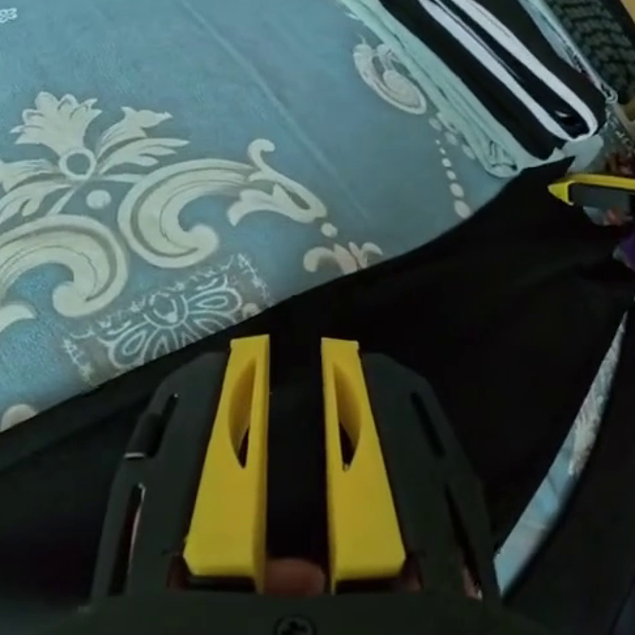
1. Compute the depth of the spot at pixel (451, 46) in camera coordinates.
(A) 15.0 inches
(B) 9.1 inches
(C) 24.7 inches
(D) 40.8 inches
(A) 15.0 inches
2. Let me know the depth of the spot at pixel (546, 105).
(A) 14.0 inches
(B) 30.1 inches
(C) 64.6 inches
(A) 14.0 inches
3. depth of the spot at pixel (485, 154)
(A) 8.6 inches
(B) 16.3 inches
(B) 16.3 inches
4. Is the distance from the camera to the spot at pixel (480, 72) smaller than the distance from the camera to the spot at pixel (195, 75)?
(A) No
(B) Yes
(A) No
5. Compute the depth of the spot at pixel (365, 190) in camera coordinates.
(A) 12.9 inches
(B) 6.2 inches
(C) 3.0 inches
(A) 12.9 inches
